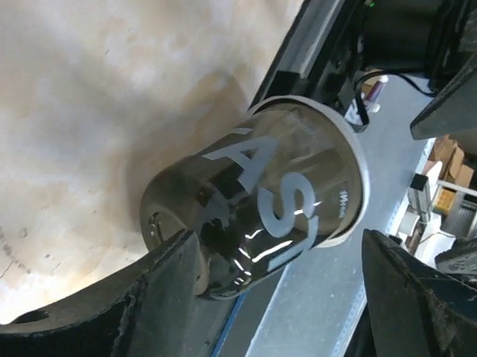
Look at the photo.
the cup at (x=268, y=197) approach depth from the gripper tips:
1 in
